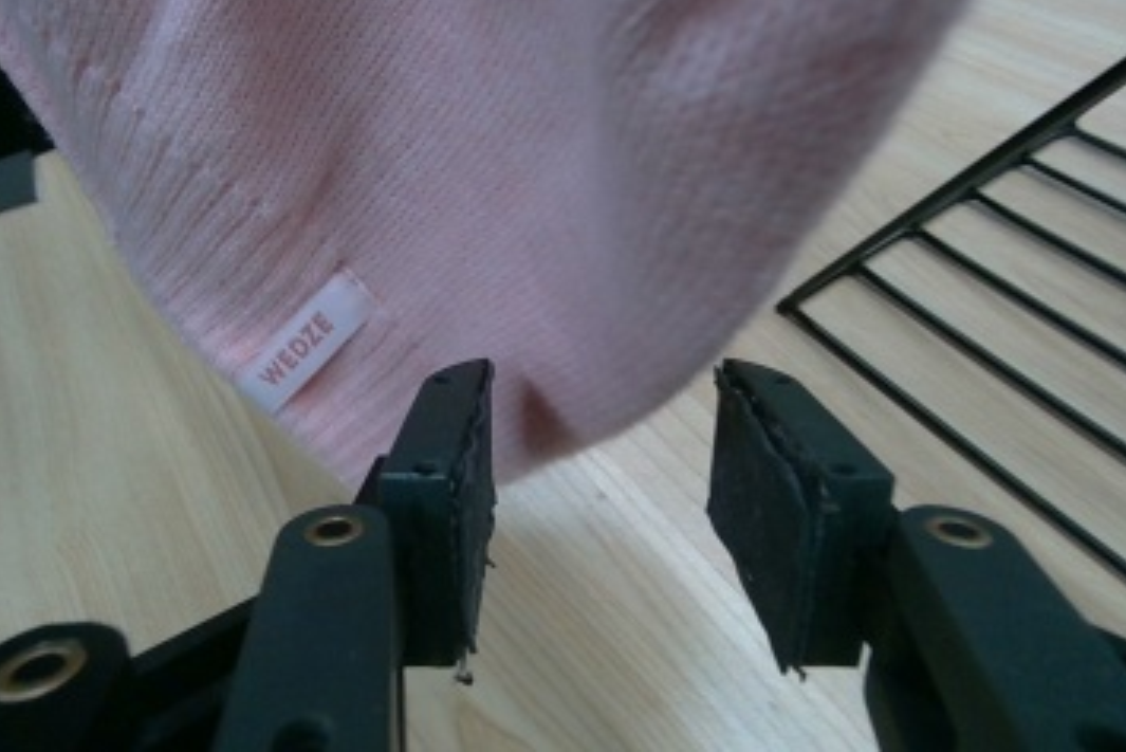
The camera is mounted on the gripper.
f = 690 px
Query: Need depth of the small white label from the camera. Give it in inches. Reply in plain English.
Result: It's roughly 6.1in from the lens.
Query: How long is the small white label in actual size, in inches? Reply in plain English.
Result: around 1.5in
Query: open gripper how much for the small white label, in inches? Reply in plain English.
Result: That'd be about 0.5in.
